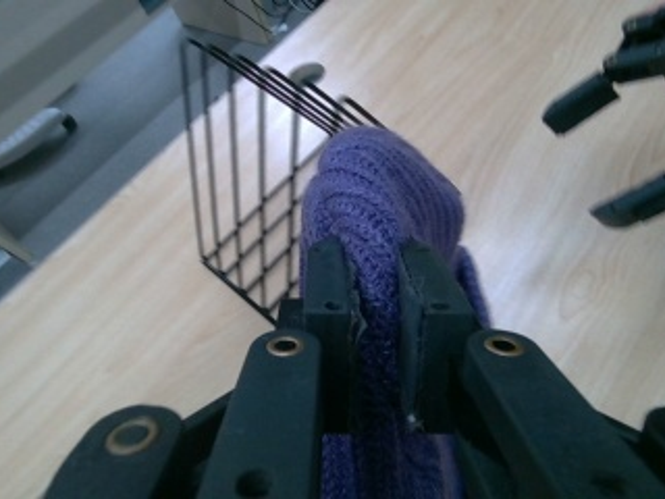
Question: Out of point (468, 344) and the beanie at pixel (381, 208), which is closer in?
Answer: point (468, 344)

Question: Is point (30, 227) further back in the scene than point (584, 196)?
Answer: yes

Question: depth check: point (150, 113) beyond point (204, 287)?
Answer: yes

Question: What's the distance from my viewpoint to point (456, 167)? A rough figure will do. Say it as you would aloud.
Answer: four hundred twenty-one millimetres

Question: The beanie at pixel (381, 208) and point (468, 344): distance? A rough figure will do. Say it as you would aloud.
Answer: forty-three millimetres

